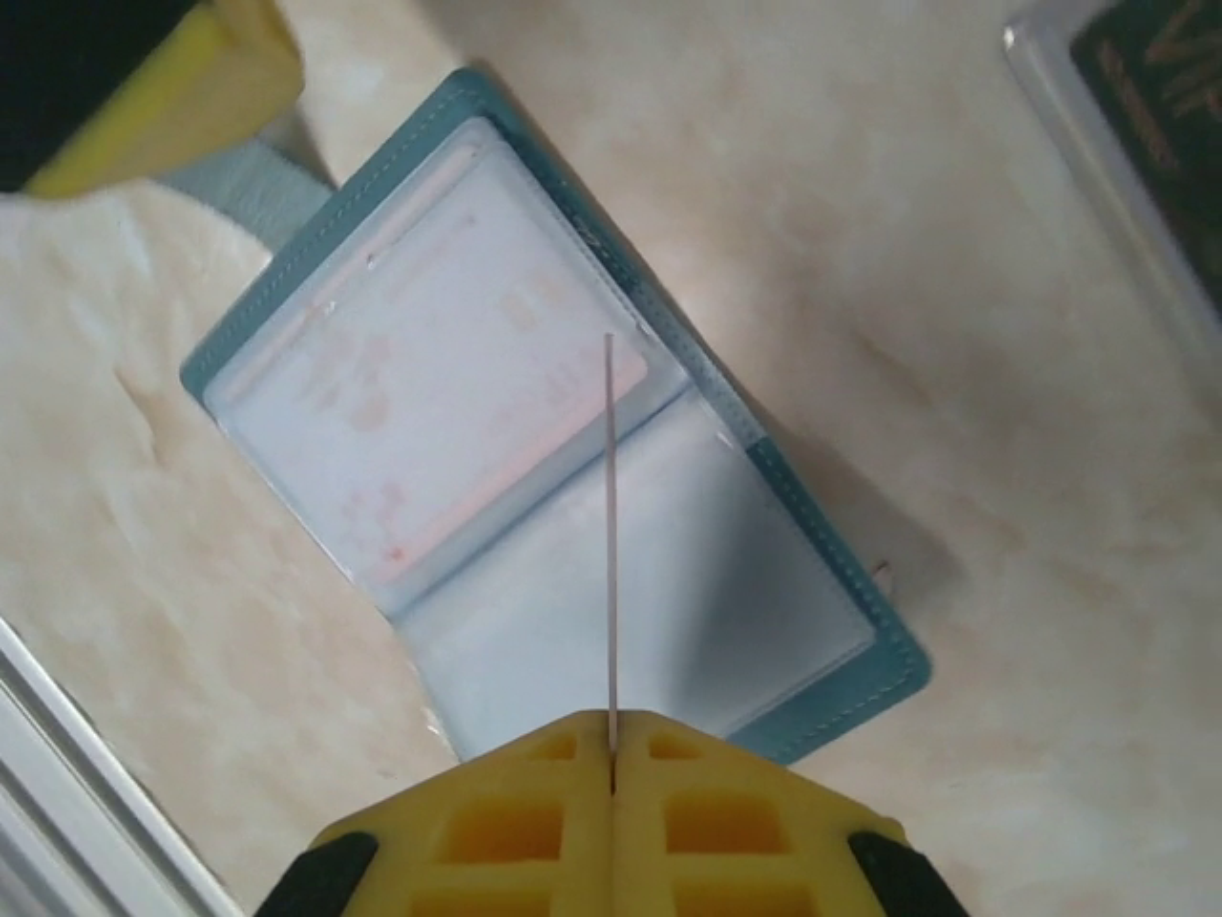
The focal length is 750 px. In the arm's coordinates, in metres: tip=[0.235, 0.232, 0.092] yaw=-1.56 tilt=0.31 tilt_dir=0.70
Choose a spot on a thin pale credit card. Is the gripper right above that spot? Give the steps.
Thin pale credit card: at (611, 537)
Spot straight below the gripper: (676, 570)
Gap right in the image ≈ -0.014 m
Gap up in the image ≈ 0.005 m
Image right, in the arm's axes = (cos(yaw), sin(yaw)) = (cos(-1.56), sin(-1.56)) = (0.011, -1.000)
Image up, in the arm's axes = (-sin(yaw), cos(yaw)) = (1.000, 0.011)
Move = gap right × image right + gap up × image up = -0.014 × (0.011, -1.000) + 0.005 × (1.000, 0.011) = (0.005, 0.014) m
New position = tip + move = (0.235, 0.232) + (0.005, 0.014) = (0.240, 0.246) m
Length of the move = √(0.005² + 0.014²) = 0.015 m
Lined up (within 0.02 m)? 0.015 < 0.02, so yes
